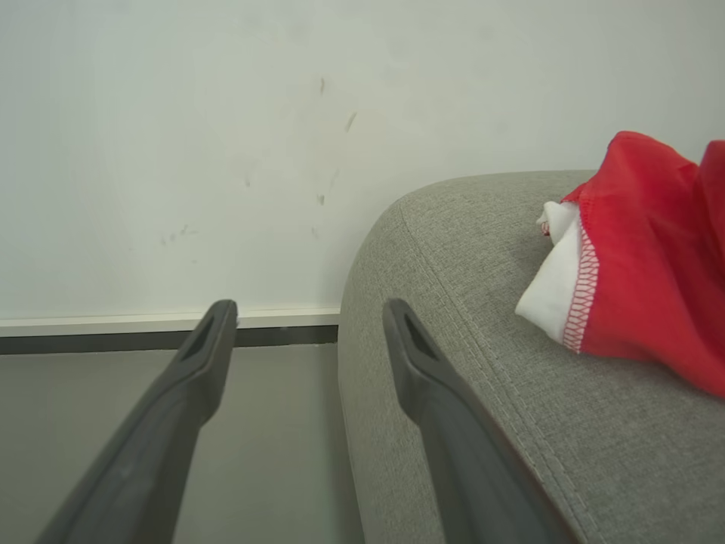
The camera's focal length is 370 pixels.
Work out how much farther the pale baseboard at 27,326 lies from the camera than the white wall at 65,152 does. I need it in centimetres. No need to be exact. 9 cm
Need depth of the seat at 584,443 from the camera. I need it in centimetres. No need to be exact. 13 cm
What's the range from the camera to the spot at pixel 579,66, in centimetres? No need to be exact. 42 cm
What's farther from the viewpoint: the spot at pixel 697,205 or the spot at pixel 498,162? The spot at pixel 498,162
